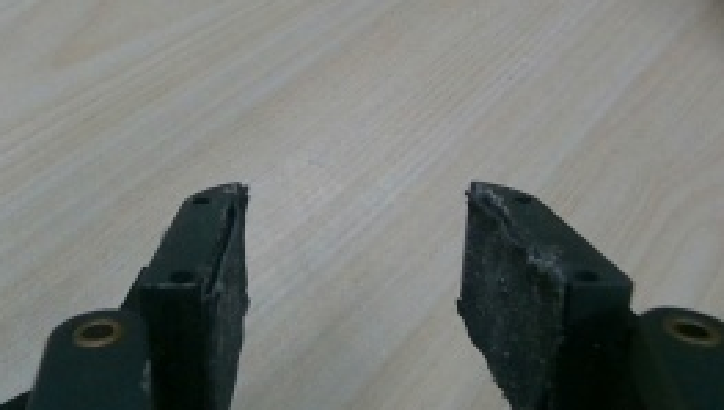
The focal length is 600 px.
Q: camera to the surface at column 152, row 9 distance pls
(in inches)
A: 7.7 in
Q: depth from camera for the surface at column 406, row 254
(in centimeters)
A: 16.9 cm
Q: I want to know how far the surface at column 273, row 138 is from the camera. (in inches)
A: 7.1 in
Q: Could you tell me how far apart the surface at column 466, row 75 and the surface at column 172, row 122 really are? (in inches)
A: 4.0 in
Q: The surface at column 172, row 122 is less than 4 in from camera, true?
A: No
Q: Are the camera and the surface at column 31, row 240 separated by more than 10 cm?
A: Yes
